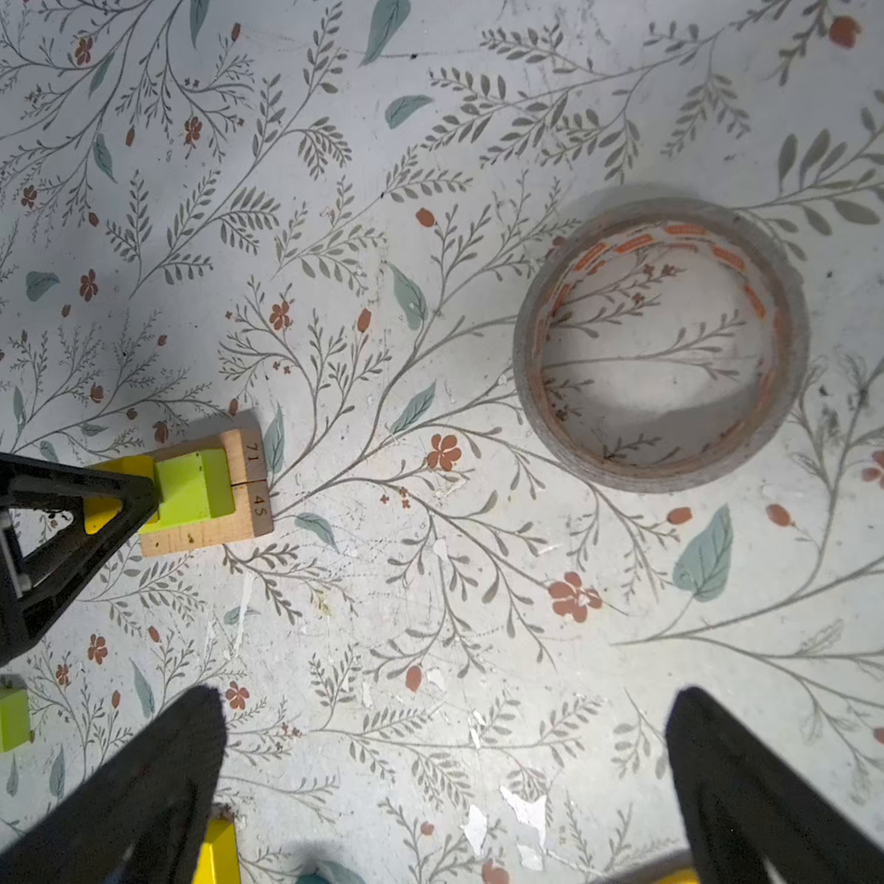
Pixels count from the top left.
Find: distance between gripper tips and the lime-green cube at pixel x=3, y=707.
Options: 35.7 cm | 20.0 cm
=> 35.7 cm
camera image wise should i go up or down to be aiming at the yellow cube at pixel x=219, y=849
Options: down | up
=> down
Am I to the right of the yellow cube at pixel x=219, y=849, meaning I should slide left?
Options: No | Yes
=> Yes
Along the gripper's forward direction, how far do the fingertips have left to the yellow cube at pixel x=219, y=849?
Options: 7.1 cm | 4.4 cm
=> 7.1 cm
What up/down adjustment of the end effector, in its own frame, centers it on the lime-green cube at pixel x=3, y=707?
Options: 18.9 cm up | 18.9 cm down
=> 18.9 cm down
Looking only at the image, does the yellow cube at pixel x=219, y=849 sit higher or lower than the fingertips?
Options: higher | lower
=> lower
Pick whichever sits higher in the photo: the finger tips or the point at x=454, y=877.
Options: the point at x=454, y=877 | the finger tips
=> the finger tips
